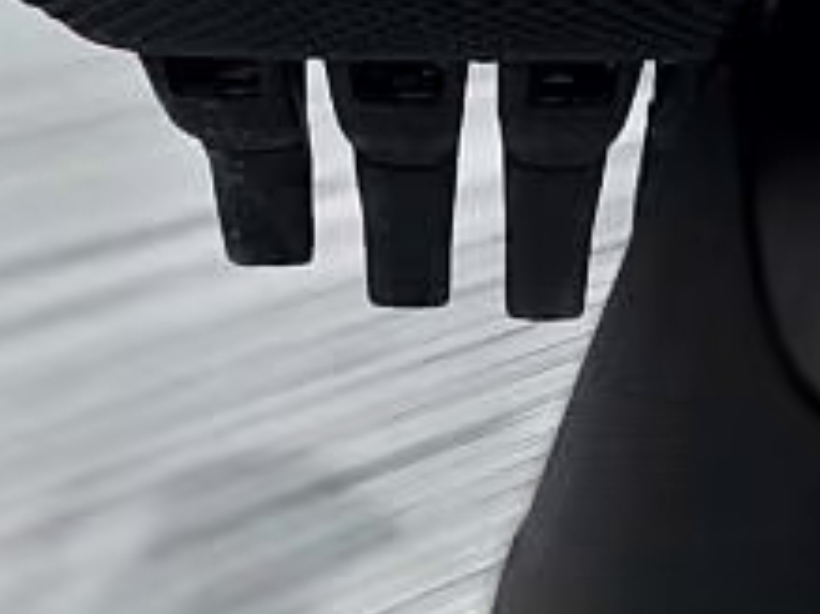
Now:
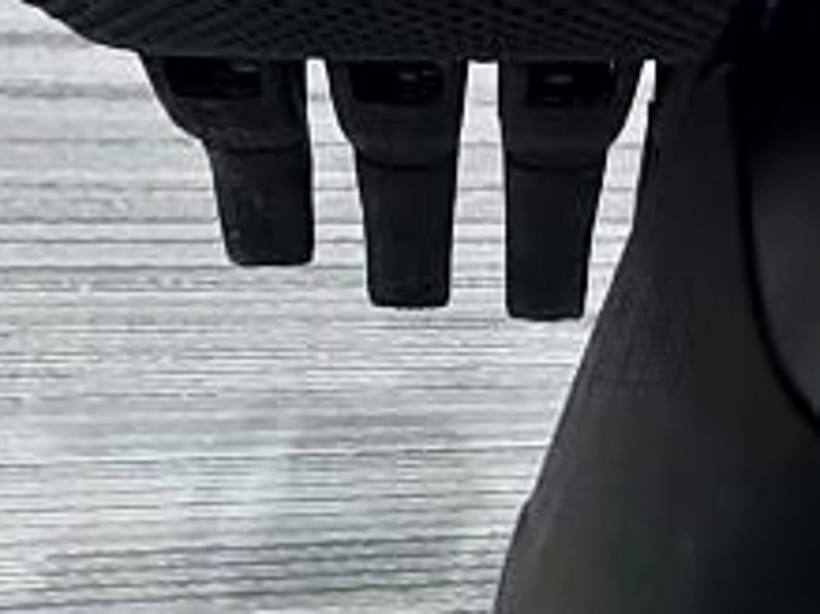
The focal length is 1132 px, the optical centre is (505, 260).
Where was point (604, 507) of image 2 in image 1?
on the gripper
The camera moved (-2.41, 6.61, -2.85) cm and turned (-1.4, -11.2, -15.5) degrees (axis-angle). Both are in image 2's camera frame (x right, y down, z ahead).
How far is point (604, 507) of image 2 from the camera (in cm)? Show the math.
Same point in image 1: it moves with the camera, so can't triangulate
Depth by eye ~ 7.3 cm
